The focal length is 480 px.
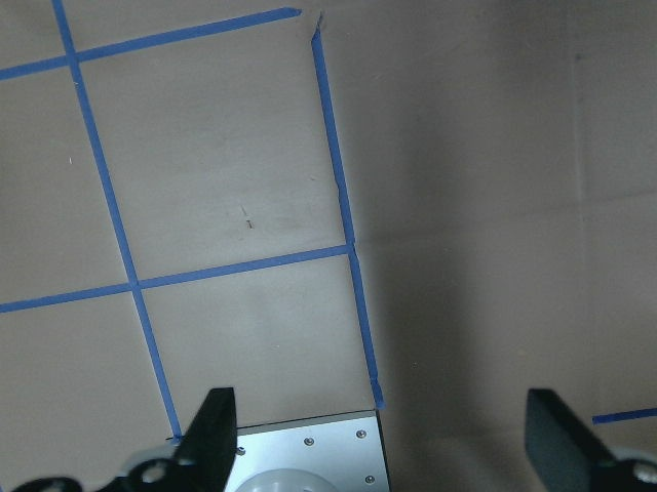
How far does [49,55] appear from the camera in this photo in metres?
0.47

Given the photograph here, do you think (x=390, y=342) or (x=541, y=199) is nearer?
(x=541, y=199)

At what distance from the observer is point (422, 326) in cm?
51.9

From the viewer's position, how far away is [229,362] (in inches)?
21.10

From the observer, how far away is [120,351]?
1.764 ft

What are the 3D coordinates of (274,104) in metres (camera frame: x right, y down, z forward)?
(-0.062, -0.140, 0.473)

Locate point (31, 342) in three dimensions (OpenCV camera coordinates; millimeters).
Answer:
(-346, 110, 539)

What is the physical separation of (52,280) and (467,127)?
0.47 metres

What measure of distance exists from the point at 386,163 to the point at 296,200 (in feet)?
0.33

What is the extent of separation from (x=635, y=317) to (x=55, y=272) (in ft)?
2.05

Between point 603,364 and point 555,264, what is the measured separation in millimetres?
127

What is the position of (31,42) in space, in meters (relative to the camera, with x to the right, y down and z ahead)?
(-0.300, -0.199, 0.466)

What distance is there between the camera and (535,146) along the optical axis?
0.47m

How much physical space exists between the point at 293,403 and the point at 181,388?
128 mm

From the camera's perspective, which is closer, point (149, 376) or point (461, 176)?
point (461, 176)

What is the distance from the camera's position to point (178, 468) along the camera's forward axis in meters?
0.10

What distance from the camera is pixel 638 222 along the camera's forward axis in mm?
487

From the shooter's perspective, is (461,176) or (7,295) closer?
(461,176)

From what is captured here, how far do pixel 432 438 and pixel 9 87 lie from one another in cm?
58.2

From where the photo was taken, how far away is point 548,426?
4.78 inches

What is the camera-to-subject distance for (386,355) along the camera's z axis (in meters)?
0.53
